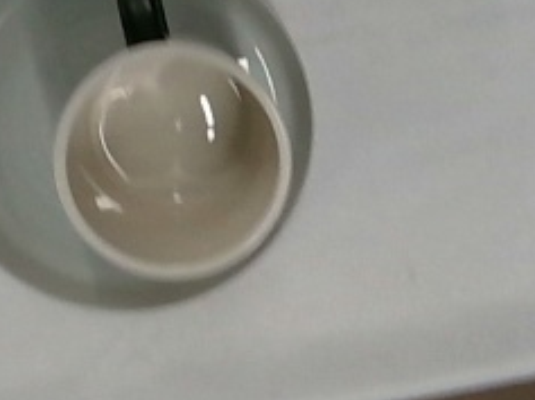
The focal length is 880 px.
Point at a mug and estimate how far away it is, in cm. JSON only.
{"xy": [174, 161], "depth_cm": 43.8}
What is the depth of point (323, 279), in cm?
46.0
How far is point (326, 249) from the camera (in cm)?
45.6
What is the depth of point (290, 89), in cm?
43.3
